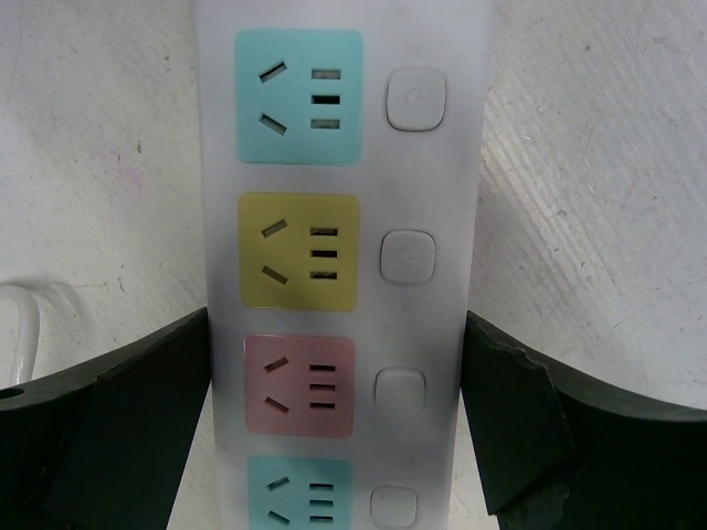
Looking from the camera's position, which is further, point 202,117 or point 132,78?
point 132,78

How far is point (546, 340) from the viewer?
0.16 meters

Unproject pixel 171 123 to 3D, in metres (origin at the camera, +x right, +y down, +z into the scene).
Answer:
(-0.068, -0.055, 0.159)

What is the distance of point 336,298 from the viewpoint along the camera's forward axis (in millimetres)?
128

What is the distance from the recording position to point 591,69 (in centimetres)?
13.4

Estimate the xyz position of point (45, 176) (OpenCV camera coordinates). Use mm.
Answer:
(-125, -39, 173)

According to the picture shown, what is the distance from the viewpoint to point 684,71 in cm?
13.0

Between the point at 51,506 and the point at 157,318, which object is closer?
the point at 51,506

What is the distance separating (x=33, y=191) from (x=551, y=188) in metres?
0.20

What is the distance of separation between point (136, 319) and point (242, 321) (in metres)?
0.08

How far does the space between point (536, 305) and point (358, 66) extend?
10.1cm

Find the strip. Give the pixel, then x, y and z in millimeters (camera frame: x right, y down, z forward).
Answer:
(343, 221), at (-3, -14, 123)

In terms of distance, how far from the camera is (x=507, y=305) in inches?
6.15

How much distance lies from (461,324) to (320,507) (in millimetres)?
77

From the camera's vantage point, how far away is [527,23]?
0.438ft

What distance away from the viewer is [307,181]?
121 millimetres

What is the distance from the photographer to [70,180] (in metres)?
0.17

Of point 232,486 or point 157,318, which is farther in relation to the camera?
point 157,318
